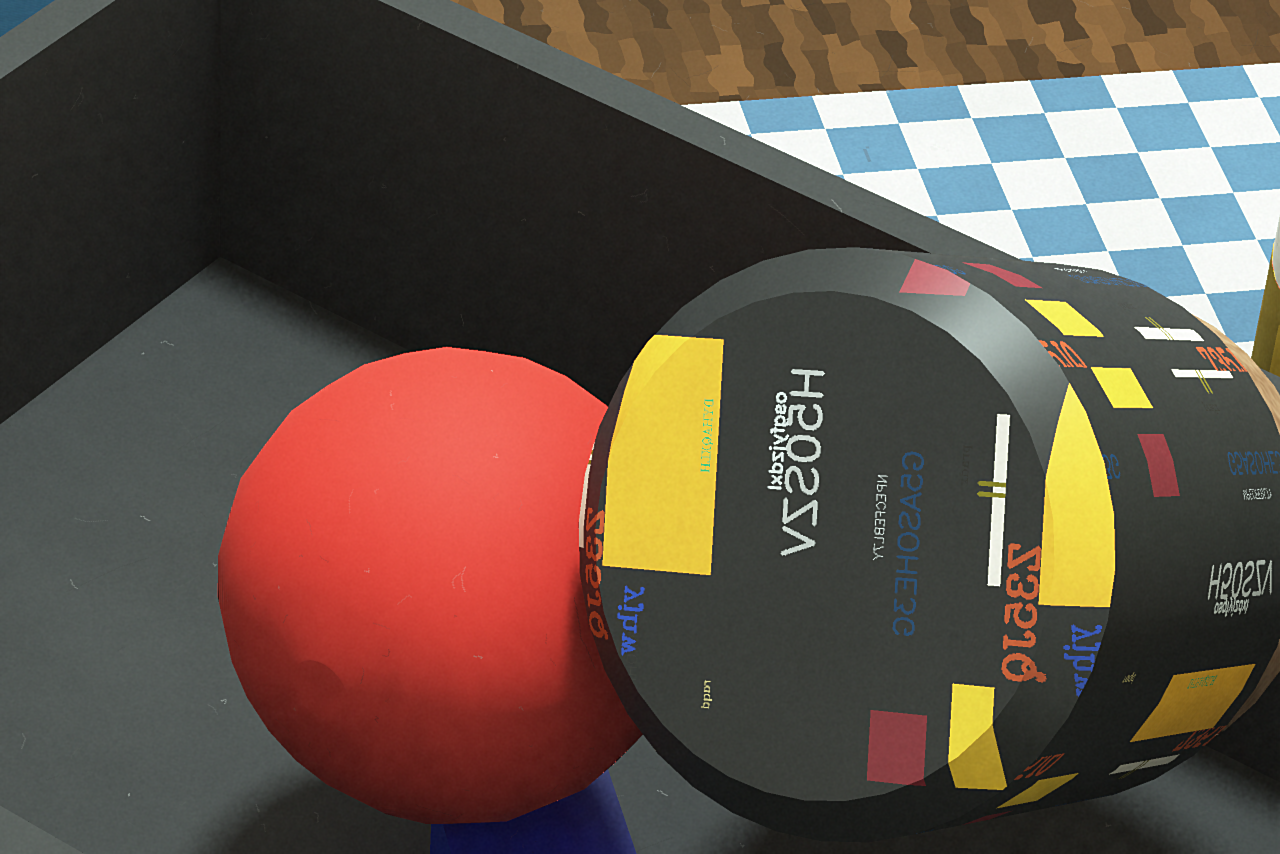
the spot at pixel (185, 469) depth (from camera):
76.0 centimeters
relative depth the spot at pixel (447, 44) wrt the spot at pixel (949, 643):
16.3 centimeters
camera-to-jar at (932, 539) distance:
58.0 centimeters
depth at the spot at pixel (546, 733):
62.5 centimeters
more distant of the spot at pixel (17, 16) / the spot at pixel (1036, 255):
The spot at pixel (17, 16)
the spot at pixel (148, 109) depth estimate:
76.4 centimeters
